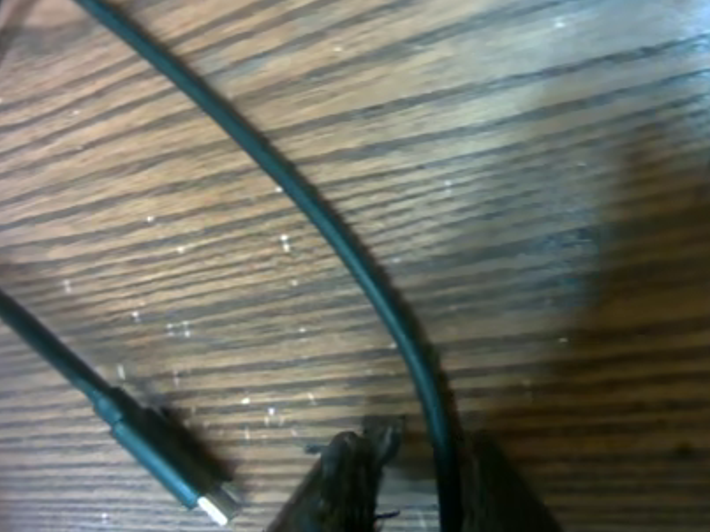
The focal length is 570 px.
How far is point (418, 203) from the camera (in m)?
0.095
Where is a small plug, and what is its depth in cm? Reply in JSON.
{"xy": [148, 434], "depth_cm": 11.2}
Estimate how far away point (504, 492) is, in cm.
7.1
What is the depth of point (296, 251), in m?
0.104
